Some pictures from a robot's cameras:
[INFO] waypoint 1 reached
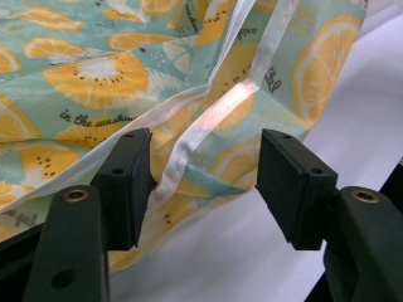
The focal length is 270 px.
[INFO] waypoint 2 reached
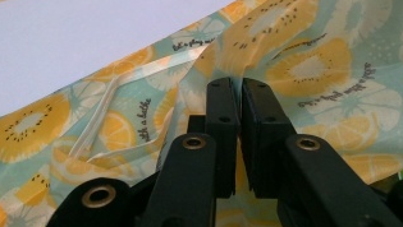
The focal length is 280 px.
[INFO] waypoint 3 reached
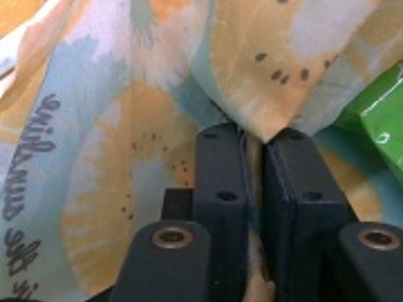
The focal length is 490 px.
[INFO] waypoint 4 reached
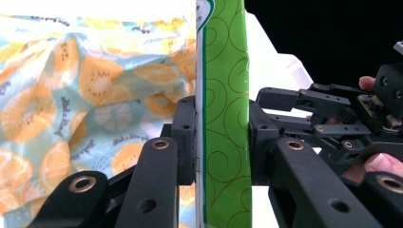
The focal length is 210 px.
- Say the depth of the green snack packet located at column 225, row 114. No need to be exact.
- roughly 9 centimetres
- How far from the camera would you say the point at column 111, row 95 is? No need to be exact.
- roughly 20 centimetres
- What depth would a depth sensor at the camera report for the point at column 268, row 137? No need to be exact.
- roughly 8 centimetres
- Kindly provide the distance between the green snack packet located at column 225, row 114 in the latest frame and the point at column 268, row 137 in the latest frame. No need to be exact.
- roughly 2 centimetres
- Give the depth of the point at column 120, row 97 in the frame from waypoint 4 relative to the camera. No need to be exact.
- roughly 20 centimetres
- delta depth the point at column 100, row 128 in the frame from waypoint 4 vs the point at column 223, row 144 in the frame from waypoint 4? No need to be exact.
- roughly 13 centimetres
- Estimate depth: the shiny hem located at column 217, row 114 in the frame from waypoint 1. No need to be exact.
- roughly 10 centimetres
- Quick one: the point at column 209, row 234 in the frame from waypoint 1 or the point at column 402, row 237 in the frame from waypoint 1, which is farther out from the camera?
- the point at column 209, row 234 in the frame from waypoint 1
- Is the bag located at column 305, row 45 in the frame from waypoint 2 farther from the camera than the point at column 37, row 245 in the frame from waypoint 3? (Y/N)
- Y
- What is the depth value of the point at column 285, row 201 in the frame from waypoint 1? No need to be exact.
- roughly 8 centimetres
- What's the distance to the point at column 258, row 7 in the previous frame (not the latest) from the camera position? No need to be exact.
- roughly 8 centimetres
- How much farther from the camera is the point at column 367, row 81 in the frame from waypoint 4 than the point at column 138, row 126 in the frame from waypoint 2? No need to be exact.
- 6 centimetres
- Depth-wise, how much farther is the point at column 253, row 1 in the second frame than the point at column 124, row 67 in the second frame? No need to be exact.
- roughly 3 centimetres
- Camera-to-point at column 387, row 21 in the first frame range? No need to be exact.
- roughly 37 centimetres
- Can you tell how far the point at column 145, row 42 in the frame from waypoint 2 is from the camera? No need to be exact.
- roughly 21 centimetres
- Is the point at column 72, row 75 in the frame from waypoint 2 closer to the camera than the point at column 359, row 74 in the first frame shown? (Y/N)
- Y
